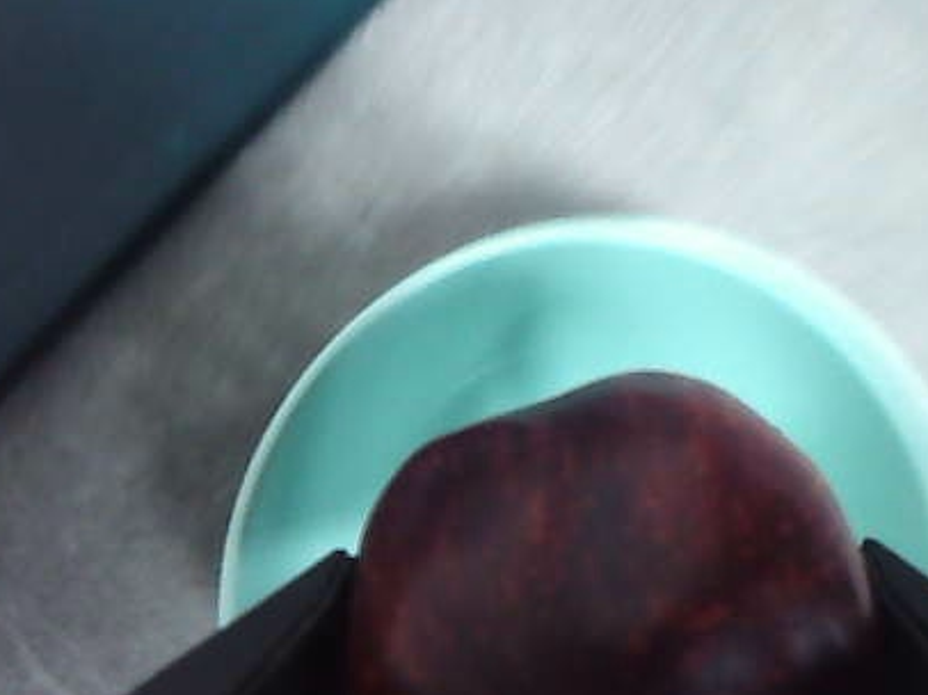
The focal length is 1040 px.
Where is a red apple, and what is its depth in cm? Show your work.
Pixel: (616, 645)
Edge pixels: (350, 622), (872, 622)
Size in the image = 872 − 350 = 522 px
Actual size ≈ 5.2 cm
Depth = focal length × actual size ÷ size in the image = 1040 × 5.2 ÷ 522 = 10.4 cm
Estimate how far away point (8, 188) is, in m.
0.215
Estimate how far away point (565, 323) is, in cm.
20.2
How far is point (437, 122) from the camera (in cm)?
23.6
